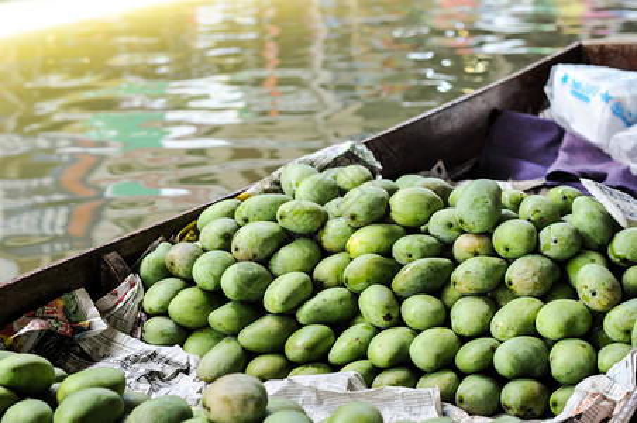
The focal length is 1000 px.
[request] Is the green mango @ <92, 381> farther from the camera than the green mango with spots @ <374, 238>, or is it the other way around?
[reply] Checking the green mango @ <92, 381> against the green mango with spots @ <374, 238>, the farther from the camera turns out to be the green mango with spots.
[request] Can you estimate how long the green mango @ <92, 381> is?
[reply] The overall length of the green mango @ <92, 381> works out to 3.8 in.
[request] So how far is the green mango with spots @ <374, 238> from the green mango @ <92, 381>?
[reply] Measured in 3D, the distance from the green mango with spots @ <374, 238> to the green mango @ <92, 381> is 21.9 in.
